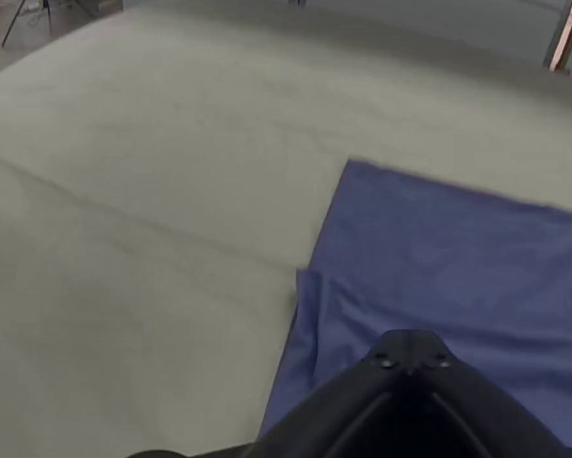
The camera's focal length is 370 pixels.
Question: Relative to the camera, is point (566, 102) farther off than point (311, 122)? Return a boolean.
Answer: true

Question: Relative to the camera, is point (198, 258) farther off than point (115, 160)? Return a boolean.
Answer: false

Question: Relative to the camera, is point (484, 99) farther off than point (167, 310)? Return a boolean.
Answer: true

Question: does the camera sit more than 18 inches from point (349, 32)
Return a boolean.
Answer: true

